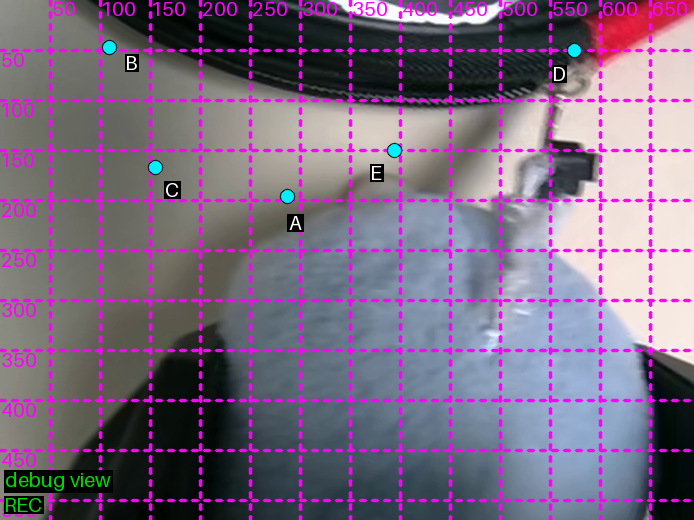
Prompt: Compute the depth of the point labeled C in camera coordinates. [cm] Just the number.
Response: 14

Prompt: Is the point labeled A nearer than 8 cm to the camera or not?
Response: no

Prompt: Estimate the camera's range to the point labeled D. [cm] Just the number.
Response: 14

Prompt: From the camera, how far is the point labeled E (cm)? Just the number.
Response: 14

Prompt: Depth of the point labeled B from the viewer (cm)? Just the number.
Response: 14

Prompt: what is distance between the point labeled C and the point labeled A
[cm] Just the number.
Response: 3

